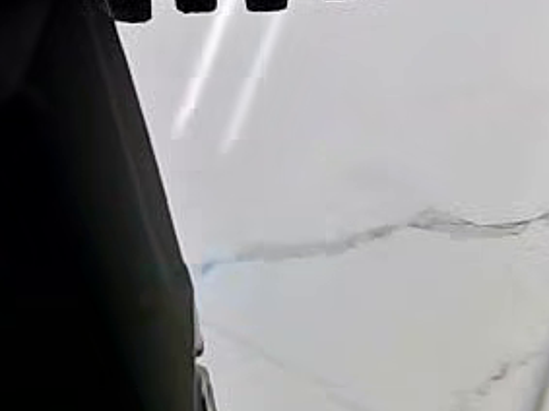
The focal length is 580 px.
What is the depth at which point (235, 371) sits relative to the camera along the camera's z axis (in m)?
0.54

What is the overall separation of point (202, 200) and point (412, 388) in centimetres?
22.9

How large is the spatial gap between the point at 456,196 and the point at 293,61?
183 mm

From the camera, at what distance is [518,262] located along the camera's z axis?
494mm

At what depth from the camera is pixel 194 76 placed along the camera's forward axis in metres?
0.56

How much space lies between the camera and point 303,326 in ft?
1.73

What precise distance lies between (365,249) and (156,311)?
1.508 ft

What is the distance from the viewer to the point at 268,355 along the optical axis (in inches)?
20.90

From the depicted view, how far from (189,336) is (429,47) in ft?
1.60

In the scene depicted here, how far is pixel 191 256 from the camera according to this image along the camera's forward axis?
0.55 m

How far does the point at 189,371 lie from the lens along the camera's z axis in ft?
0.26

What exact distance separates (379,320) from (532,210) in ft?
0.49

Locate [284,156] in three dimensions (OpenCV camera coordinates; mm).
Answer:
(8, -45, 539)

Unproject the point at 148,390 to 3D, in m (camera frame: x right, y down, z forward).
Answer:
(-0.014, 0.020, 0.069)

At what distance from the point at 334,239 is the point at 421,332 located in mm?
97

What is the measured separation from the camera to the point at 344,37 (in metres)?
0.54

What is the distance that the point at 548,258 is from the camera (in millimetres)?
489

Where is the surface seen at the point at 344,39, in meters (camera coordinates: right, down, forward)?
(0.064, -0.151, 0.535)
